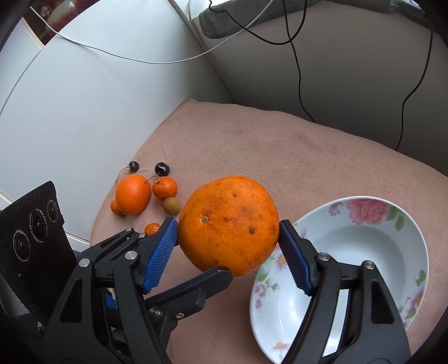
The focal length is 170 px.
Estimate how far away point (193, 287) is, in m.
0.07
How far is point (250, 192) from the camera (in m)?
0.11
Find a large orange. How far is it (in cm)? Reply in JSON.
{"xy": [228, 224], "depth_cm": 9.4}
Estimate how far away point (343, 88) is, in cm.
23.7
